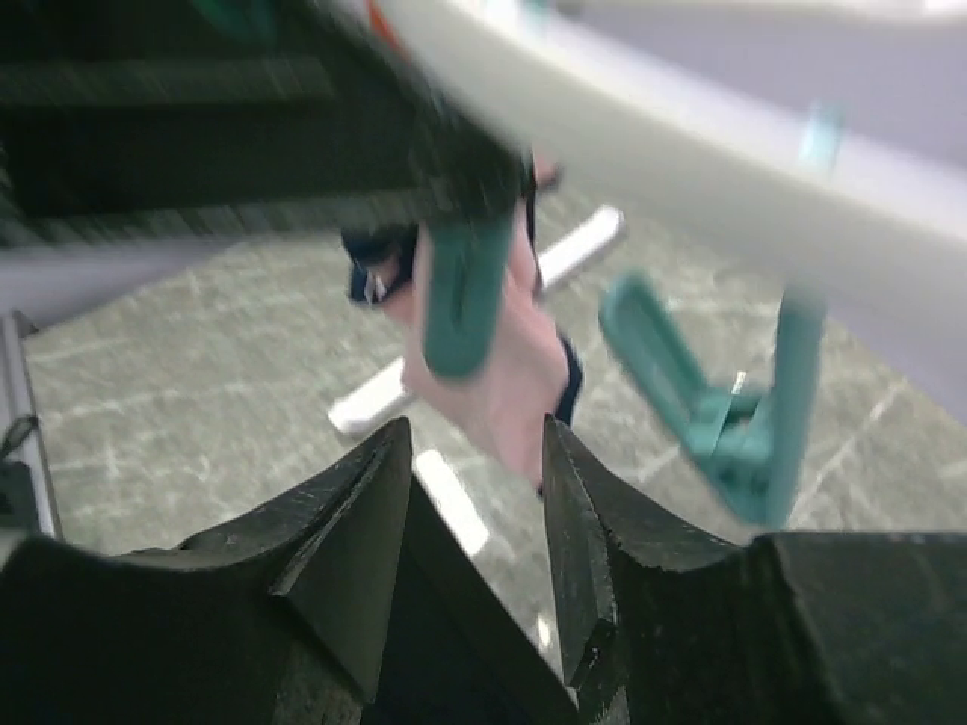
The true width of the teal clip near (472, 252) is 1.4 cm.
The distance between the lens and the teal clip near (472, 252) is 11.2 cm.
